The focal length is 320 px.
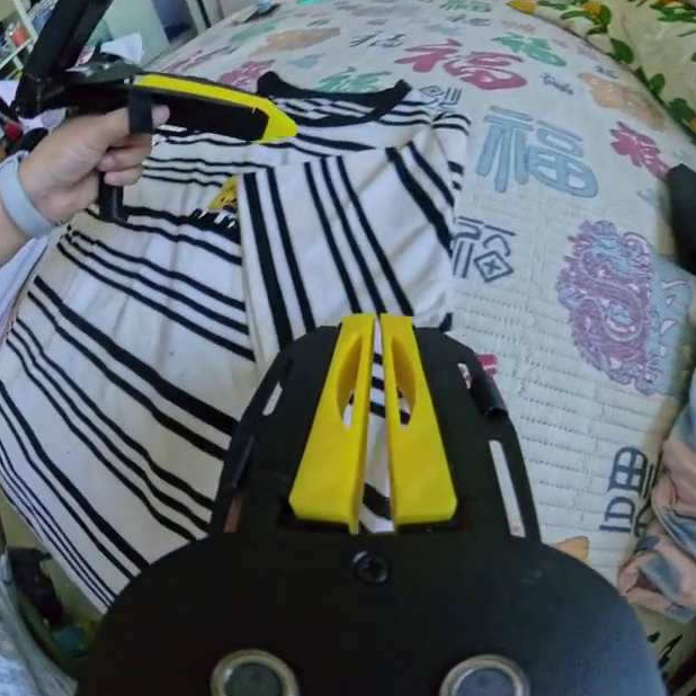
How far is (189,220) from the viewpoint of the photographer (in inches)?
11.44

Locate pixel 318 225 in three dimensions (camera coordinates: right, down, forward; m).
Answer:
(-0.027, -0.106, 0.263)

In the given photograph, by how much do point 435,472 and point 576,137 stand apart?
43.3 cm

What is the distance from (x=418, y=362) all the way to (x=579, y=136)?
411mm

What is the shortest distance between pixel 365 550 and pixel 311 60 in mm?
622

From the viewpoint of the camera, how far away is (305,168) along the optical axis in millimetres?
288

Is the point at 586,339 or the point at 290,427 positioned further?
the point at 586,339

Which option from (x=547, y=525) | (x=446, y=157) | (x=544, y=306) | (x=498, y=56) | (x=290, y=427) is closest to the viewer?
(x=290, y=427)

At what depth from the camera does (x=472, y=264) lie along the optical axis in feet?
0.759

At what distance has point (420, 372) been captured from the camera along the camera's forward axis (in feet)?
0.295

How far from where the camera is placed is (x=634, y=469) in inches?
6.57

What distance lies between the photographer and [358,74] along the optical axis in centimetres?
34.8

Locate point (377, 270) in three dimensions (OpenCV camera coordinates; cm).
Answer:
(2.3, -6.0, 24.1)

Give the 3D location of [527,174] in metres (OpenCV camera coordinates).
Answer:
(0.178, -0.174, 0.254)

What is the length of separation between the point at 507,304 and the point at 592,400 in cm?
9.8

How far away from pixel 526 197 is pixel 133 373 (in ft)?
1.270

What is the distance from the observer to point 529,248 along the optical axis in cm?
22.9

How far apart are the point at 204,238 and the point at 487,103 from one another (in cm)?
37.1

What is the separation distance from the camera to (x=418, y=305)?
22.7cm

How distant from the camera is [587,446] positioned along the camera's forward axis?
178 millimetres

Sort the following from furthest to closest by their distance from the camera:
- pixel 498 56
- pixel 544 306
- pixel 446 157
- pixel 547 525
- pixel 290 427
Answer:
pixel 498 56
pixel 446 157
pixel 544 306
pixel 547 525
pixel 290 427

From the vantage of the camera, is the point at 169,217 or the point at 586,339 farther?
the point at 169,217

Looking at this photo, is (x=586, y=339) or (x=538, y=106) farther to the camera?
(x=538, y=106)
